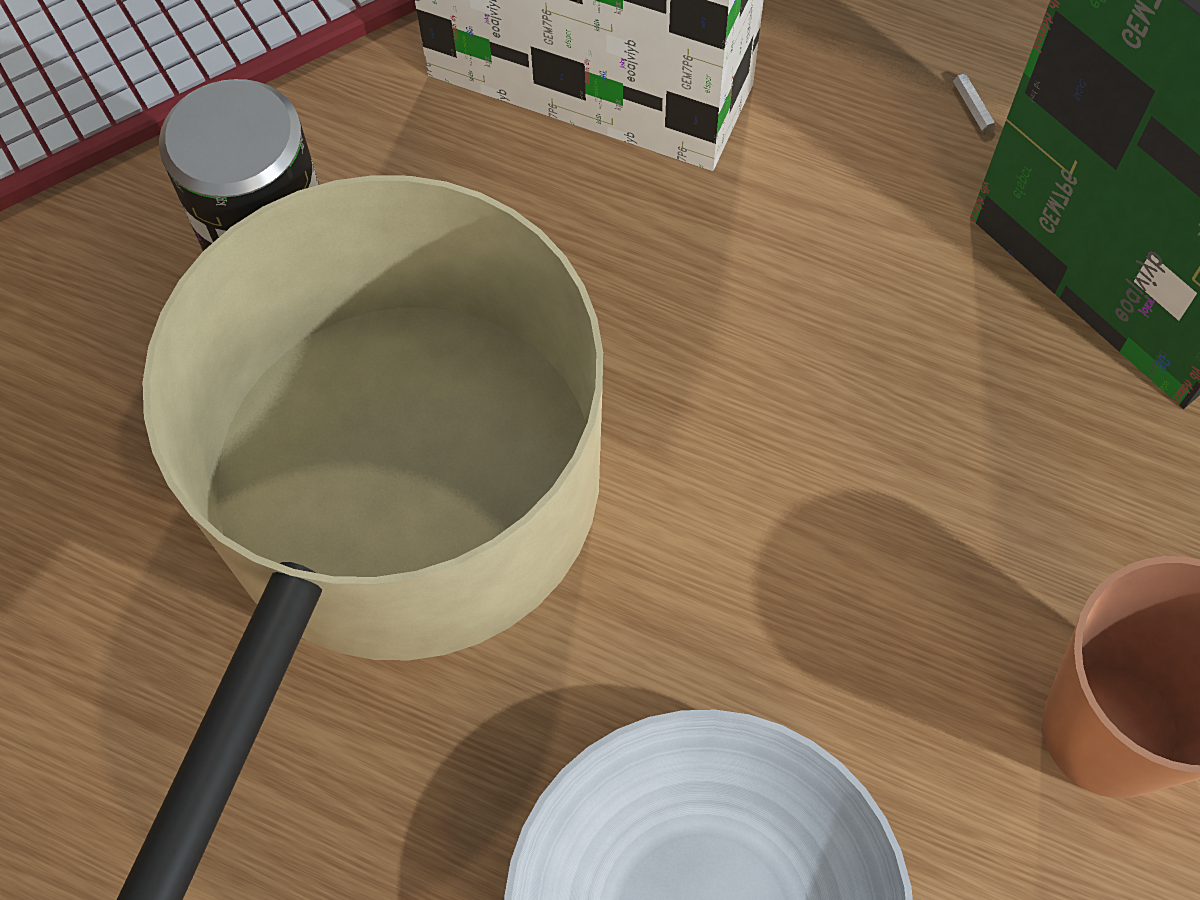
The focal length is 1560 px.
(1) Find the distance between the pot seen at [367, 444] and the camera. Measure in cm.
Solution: Maybe 78.5 cm.
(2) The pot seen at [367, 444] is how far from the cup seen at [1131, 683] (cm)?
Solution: They're about 38.6 cm apart.
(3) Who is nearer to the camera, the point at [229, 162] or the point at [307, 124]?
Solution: The point at [229, 162] is the nearer one.
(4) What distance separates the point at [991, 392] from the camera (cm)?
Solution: Depth: 79.8 cm.
